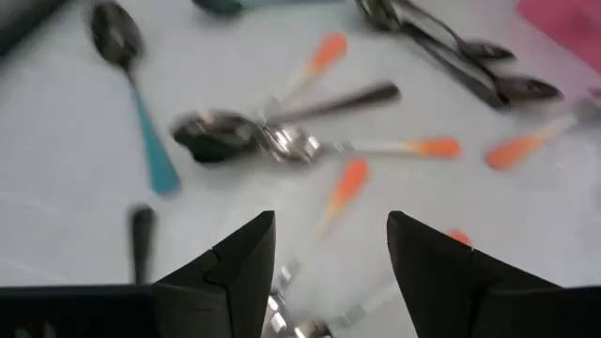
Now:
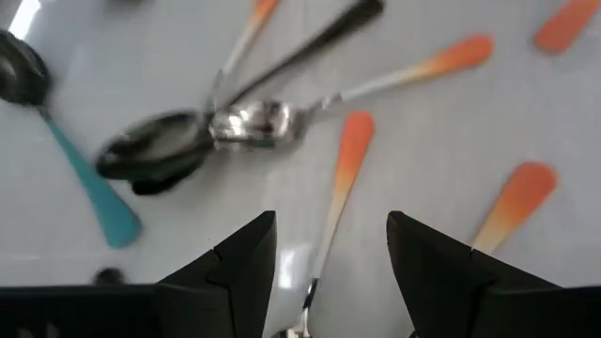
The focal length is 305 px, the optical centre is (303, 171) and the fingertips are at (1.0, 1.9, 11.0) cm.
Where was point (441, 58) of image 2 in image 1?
[425, 143]
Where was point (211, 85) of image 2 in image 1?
[263, 104]
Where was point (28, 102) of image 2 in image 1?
[118, 63]
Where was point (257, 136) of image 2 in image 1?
[289, 152]
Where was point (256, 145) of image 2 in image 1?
[285, 158]
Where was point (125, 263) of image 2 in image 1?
[162, 210]
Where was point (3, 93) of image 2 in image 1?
[102, 50]
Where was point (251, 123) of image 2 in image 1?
[287, 142]
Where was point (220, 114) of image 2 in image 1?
[268, 127]
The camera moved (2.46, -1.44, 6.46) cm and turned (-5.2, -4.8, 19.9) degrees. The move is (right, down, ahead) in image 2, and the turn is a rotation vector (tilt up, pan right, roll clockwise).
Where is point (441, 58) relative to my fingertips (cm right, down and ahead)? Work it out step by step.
Same point in image 1: (425, 143)
Lens distortion: small, but the shift is too small to rely on once the turn is undone
Estimated depth ≈ 18.3 cm
Right of the camera ≈ 8.4 cm
Down from the camera ≈ -6.9 cm
From the fingertips = (right, down, depth) - fingertips = (8.4, -6.9, 18.3) - (1.0, 1.9, 11.0) = (7.4, -8.8, 7.3) cm
Between the fingers? no
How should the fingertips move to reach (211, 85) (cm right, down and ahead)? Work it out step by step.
Same point in image 1: (263, 104)
Lens distortion: small
Without the rotation = (263, 104) rotated by (5.2, 4.8, -19.9) degrees = (262, 89)
Shift in x = 262 - 211 = 51 px
Pixels from centre = 262 - 303 = -41 px
Depth = (focal length · move right - pixels from centre · move ahead) / shift = (305 · 2.46 - (-41) · 6.46) / 51 = (750.3 - (-264.86)) / 51 = 1015.16 / 51 = 19.9 cm
Right of the camera = (x - centre x) · depth / focal length = (211 - 303) · 19.9 / 305 = -6.0 cm
Down from the camera = (y - centre y) · depth / focal length = (85 - 171) · 19.9 / 305 = -5.6 cm
From the fingertips = (right, down, depth) - fingertips = (-6.0, -5.6, 19.9) - (1.0, 1.9, 11.0) = (-7.0, -7.5, 8.9) cm
Between the fingers? no
